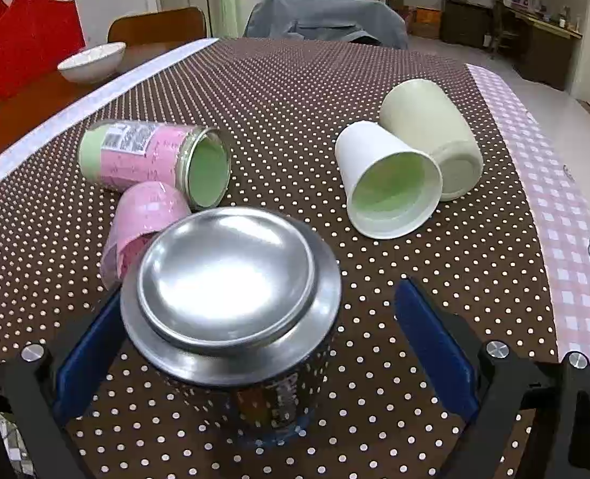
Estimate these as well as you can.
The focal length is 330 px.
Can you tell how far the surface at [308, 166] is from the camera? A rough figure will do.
~312 mm.
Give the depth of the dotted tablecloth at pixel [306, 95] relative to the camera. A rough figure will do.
~434 mm.
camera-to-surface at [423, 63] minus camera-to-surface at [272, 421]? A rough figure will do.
~462 mm.
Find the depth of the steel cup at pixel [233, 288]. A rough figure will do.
~84 mm.
